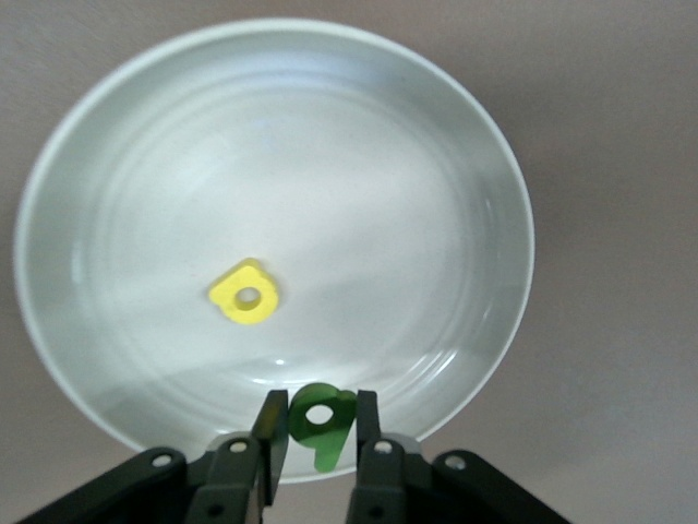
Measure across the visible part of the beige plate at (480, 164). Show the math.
Actual span ~ 18.9 cm
Edges: (14, 254), (531, 215)
Span in pixels = sqrt((531 - 14)**2 + (254 - 215)**2) = 518 px
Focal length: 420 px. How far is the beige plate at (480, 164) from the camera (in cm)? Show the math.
Depth = focal length * actual span / span in pixels = 420 * 18.9 / 518 = 15.3 cm
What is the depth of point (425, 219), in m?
0.184
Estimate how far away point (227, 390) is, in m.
0.201
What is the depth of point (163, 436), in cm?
19.1
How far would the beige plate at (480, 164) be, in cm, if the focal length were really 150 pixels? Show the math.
Depth = focal length * actual span / span in pixels = 150 * 18.9 / 518 = 5.5 cm
